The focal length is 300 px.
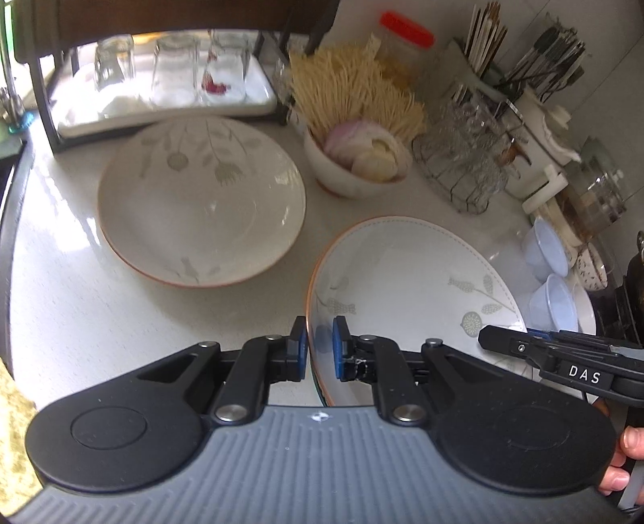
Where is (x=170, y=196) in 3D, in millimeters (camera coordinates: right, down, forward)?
(-142, -52, 256)

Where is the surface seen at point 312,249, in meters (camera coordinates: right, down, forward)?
(-0.009, -0.002, 0.289)

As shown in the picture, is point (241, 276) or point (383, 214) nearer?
point (241, 276)

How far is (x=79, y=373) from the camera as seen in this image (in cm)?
15.7

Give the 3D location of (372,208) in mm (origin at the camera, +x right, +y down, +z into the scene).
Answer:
(60, -51, 348)

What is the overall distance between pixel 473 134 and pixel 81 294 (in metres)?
0.47

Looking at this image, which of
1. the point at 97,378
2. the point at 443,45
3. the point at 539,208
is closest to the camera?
the point at 97,378

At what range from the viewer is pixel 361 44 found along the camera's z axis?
16.48 inches

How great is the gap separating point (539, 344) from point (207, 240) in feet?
0.89

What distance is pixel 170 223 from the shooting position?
244 millimetres

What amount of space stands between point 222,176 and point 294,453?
279mm

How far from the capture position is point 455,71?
43.3 cm

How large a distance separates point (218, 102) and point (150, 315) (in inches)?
9.88

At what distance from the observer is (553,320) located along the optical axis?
0.33m

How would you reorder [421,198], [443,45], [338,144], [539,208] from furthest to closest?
[539,208] > [443,45] > [421,198] > [338,144]

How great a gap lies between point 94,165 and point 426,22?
54.8cm

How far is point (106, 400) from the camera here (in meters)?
0.05

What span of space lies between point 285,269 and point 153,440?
0.739 feet

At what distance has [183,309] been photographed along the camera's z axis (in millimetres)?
217

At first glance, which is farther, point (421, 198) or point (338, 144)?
point (421, 198)

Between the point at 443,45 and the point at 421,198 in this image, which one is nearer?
the point at 421,198

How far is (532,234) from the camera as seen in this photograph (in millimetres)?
432

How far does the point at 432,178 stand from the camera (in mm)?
419
